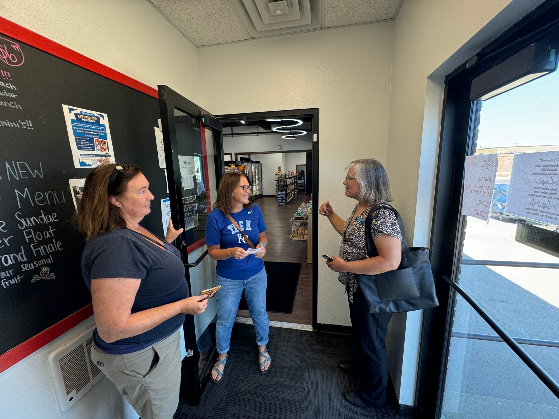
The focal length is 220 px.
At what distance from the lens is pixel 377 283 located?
1.26 meters

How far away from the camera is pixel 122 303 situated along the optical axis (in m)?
0.82

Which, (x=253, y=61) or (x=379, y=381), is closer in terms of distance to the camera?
(x=379, y=381)

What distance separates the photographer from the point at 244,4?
1.57 m

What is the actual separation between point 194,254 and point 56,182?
1.16 meters

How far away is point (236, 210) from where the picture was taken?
1.73m

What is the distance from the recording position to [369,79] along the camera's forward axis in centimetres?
190

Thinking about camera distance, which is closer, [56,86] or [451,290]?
[56,86]

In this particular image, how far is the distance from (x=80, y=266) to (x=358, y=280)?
1479 millimetres

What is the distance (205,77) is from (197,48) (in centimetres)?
26

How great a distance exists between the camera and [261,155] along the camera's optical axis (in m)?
14.5

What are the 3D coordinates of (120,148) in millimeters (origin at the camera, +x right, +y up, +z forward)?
(-942, 360, 1316)

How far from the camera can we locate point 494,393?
1.17 m

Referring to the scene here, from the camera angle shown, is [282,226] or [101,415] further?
[282,226]

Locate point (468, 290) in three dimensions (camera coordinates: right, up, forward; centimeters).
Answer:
(100, -43, 117)

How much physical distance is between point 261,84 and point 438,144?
1571mm

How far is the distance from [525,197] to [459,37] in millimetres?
711

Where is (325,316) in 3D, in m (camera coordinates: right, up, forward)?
(0.48, -1.13, 2.34)

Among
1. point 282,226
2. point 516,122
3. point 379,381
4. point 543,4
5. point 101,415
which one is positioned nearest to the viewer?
point 543,4

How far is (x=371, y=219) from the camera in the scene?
1244mm

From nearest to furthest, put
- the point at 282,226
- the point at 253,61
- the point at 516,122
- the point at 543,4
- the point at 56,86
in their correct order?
the point at 543,4 < the point at 516,122 < the point at 56,86 < the point at 253,61 < the point at 282,226

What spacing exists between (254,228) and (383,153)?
4.30 feet

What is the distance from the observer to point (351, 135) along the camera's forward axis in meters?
2.00
